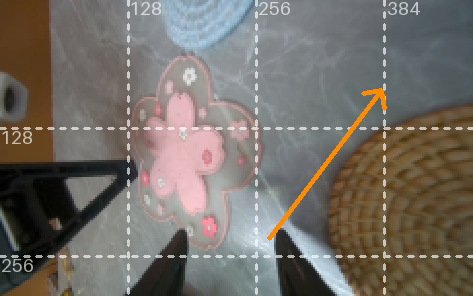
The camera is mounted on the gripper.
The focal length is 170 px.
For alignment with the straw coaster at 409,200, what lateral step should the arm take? 8.0 centimeters right
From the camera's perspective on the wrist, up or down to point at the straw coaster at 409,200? up
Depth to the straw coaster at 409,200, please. 7.3 centimeters
